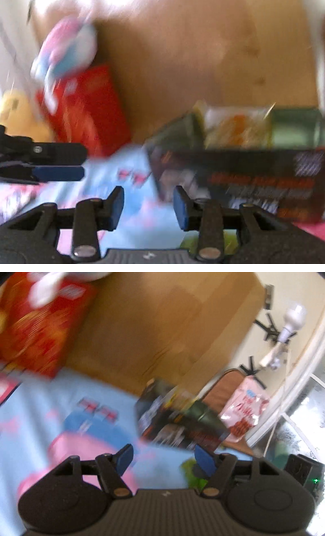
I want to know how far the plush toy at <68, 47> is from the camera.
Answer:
Around 362 mm.
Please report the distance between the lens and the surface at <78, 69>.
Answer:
I'd say 397 mm.
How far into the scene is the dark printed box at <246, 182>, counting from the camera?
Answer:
About 172 mm.
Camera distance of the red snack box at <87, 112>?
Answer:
Maybe 405 mm.
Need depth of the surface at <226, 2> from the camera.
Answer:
About 267 mm from the camera.
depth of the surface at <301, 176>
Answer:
Roughly 141 mm from the viewpoint.
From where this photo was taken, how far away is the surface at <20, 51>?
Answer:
The camera is 647 mm from the surface at <20, 51>.
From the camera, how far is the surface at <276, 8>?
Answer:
About 231 mm from the camera.
